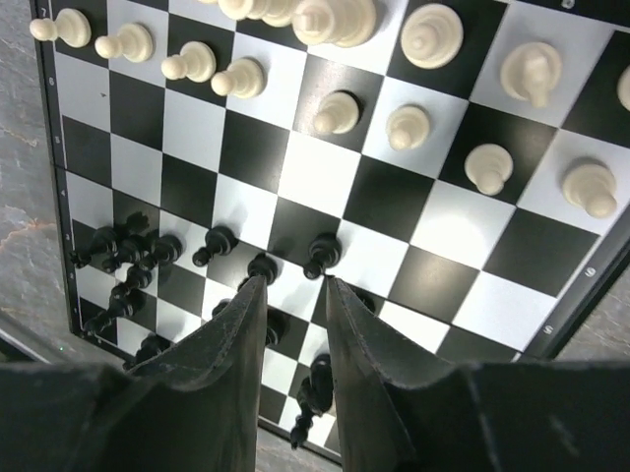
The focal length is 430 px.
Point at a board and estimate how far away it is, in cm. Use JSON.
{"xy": [484, 272], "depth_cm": 17.9}
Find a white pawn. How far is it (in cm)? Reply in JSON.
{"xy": [69, 29], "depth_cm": 18.7}
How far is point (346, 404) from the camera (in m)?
0.084
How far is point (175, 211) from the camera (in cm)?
22.4
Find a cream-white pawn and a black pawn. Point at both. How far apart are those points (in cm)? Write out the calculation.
Cream-white pawn: at (240, 81), depth ≈ 16.7 cm
Black pawn: at (220, 240), depth ≈ 21.5 cm
Gap in the image plane ≈ 6.5 cm
Depth gap = 21.5 - 16.7 = 4.8 cm
Distance = √(gap in the image plane² + depth gap²) = √(6.5² + 4.8²) = 8.1 cm
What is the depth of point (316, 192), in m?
0.190
